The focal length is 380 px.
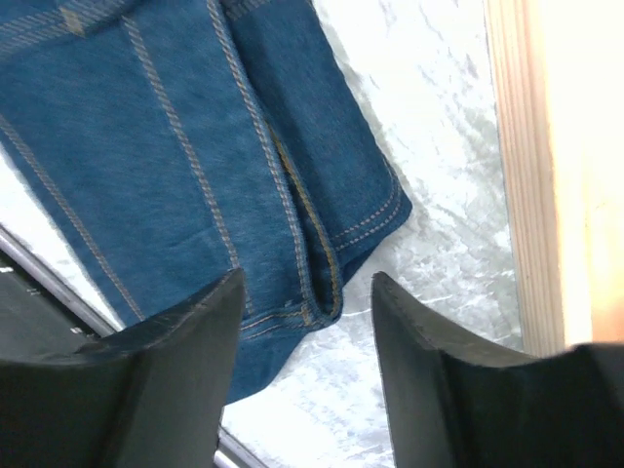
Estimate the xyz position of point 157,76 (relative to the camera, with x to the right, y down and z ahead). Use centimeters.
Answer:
(-7.0, -6.7, 16.4)

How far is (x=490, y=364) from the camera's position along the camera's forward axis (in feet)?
0.20

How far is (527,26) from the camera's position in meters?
0.18

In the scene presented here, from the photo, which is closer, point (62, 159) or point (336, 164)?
point (336, 164)

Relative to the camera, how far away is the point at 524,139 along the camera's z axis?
0.20 meters

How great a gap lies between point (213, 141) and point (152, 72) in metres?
0.04

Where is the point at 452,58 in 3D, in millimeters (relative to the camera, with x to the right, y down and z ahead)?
(76, -100, 217)

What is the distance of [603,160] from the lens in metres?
0.23

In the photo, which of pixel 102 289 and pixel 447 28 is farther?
pixel 102 289

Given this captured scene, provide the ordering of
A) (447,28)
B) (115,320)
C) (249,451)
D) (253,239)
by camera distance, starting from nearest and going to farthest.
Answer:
(253,239) → (447,28) → (115,320) → (249,451)

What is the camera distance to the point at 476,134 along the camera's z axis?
23.0 cm

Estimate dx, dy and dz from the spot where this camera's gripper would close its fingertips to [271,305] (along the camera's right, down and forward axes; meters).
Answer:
(-0.017, 0.016, 0.030)

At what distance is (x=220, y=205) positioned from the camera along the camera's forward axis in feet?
0.59

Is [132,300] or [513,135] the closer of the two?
[513,135]

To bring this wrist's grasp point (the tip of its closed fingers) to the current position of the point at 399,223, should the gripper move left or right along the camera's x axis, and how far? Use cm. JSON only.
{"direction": "right", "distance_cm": 4.9}

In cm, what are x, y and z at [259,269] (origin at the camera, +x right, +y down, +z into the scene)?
(-2.8, 1.8, 18.0)

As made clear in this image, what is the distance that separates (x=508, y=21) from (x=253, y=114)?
0.14 m

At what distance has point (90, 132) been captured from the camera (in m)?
0.17

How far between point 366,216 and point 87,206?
0.547 ft

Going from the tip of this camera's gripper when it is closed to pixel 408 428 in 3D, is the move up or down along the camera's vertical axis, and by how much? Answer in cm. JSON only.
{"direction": "down", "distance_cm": 2.7}

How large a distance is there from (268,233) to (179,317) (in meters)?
0.08

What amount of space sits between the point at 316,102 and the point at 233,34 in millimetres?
49

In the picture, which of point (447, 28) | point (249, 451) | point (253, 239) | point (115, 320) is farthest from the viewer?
point (249, 451)

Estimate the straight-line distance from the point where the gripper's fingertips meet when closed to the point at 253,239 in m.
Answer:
0.04

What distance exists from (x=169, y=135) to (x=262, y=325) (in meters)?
0.10

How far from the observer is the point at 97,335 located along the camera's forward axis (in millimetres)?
262

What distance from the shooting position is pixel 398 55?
0.22 meters
